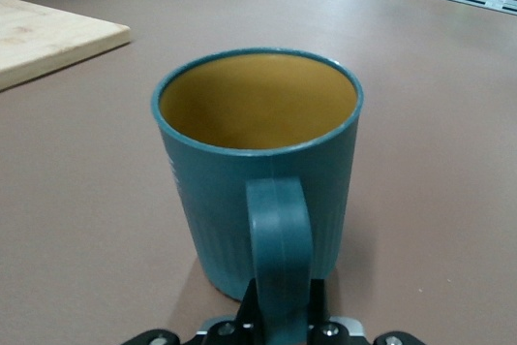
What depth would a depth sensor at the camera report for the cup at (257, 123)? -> Maybe 0.183m.
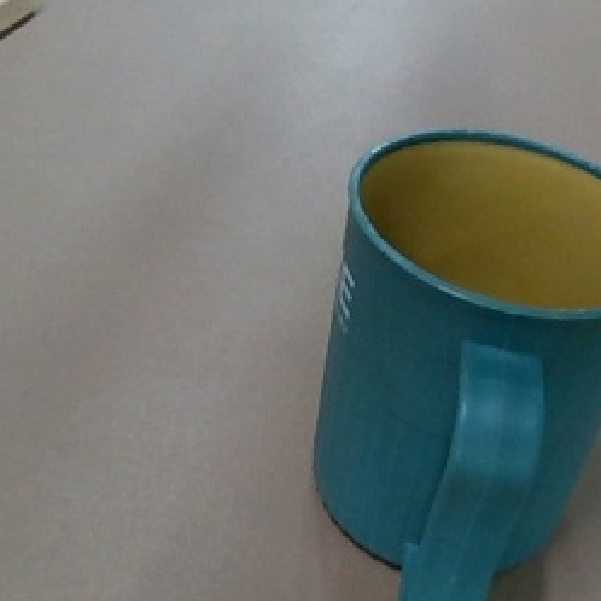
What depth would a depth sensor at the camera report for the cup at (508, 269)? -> Maybe 0.271m.
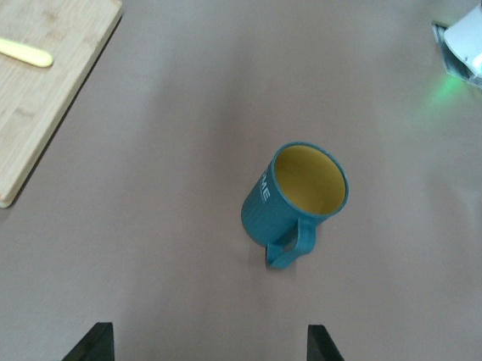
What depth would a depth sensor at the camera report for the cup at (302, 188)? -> Maybe 0.362m.
